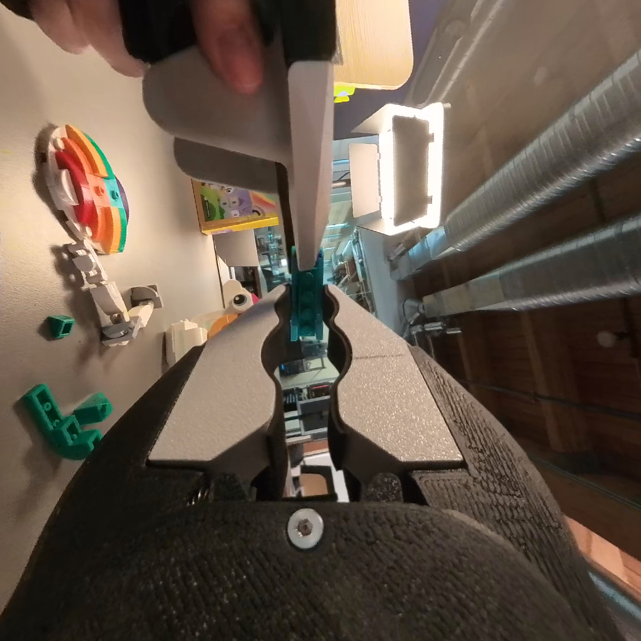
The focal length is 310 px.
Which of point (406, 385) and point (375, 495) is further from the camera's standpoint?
point (406, 385)

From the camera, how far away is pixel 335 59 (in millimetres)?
458

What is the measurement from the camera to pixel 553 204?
2942 millimetres

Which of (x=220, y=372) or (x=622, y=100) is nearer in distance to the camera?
(x=220, y=372)

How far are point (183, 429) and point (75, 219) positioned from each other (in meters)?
0.137

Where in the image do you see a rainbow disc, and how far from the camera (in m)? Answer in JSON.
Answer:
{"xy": [88, 190], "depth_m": 0.147}

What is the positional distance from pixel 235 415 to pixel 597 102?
2.565 metres

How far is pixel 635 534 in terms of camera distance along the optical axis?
2.209m

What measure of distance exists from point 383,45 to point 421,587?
66.1cm

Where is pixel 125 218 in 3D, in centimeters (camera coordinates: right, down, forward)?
(-11.8, -6.1, 17.8)

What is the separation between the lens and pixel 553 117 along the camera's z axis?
2614mm

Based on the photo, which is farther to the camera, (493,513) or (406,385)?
(406,385)

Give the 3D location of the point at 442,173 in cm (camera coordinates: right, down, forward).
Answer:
(21.6, -26.5, 55.8)

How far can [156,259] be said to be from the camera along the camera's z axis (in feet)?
0.798

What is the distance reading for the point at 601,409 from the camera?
2.523 m

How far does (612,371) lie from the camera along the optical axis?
272.6 cm

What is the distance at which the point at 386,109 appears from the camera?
1.799 ft

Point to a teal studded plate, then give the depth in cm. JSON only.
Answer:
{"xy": [305, 313], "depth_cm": 13.8}

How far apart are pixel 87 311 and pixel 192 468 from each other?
0.416 feet
